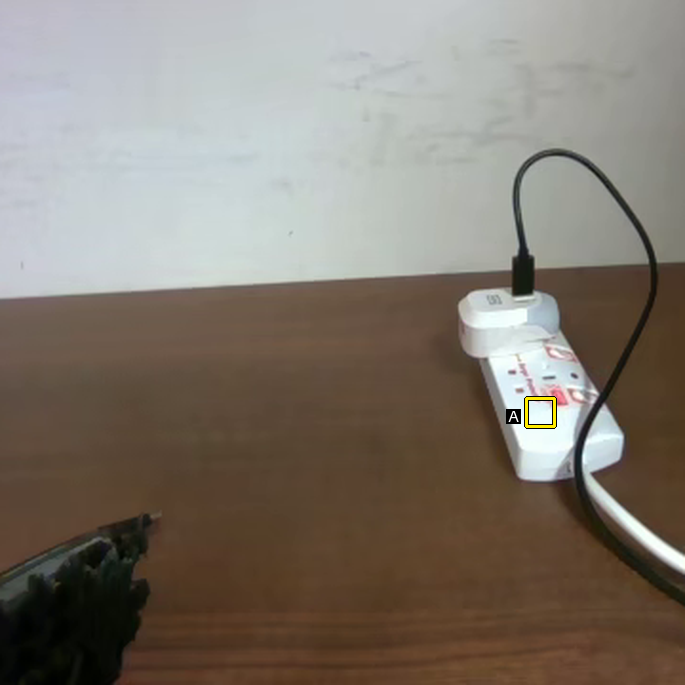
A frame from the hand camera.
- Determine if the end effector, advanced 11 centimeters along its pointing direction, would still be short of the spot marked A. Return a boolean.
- true
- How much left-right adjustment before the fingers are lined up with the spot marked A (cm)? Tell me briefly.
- From here, 6.6 centimeters to the right.
